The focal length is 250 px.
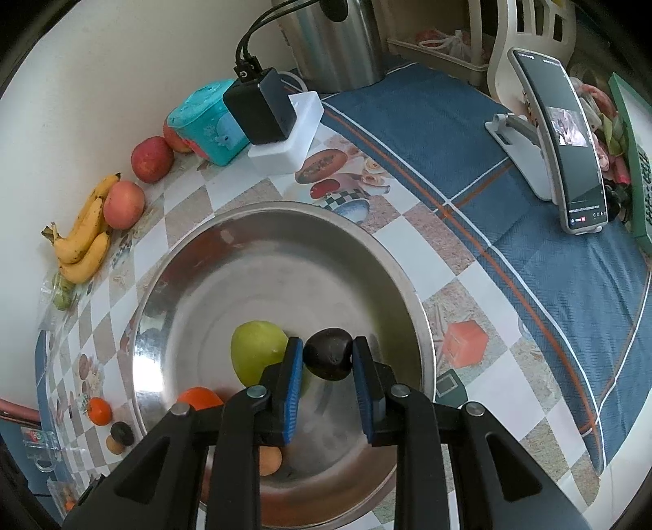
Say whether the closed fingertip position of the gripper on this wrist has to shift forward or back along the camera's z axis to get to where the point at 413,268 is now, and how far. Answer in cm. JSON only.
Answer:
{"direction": "forward", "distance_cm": 3.2}

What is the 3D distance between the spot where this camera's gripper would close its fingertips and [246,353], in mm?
46

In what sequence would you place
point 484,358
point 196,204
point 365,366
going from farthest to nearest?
point 196,204
point 484,358
point 365,366

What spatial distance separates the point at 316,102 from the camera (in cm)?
22.9

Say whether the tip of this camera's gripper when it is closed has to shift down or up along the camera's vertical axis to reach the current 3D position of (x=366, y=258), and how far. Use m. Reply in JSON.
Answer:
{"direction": "up", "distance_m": 0.049}

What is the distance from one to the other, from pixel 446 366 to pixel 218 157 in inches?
11.75

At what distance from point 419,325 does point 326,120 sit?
0.242 m

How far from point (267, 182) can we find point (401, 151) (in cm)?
13.2

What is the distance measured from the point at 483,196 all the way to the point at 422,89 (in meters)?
0.185

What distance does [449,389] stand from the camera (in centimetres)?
12.8

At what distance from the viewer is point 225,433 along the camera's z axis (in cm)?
5.7

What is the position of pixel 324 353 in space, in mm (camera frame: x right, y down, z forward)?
(0, 35, 118)

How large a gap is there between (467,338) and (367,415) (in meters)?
0.096

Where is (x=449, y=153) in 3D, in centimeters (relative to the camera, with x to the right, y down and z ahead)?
(11.3, -11.5, 18.6)

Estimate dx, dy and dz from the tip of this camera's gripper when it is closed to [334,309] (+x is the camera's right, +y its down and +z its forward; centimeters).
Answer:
(0.5, -1.8, 3.5)

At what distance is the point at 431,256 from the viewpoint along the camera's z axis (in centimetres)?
16.0

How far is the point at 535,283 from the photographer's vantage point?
131mm

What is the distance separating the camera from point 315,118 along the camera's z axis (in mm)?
232

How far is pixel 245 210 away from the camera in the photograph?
17.5 centimetres

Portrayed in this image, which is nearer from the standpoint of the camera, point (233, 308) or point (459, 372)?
point (459, 372)

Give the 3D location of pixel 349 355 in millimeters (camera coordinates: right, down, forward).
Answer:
(12, 37, 119)

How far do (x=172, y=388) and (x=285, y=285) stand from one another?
138 millimetres

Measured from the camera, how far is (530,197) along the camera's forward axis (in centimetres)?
15.2

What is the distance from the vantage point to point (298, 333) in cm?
16.7

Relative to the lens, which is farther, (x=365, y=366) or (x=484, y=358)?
(x=484, y=358)

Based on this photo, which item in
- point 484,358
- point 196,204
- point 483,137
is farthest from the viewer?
point 196,204
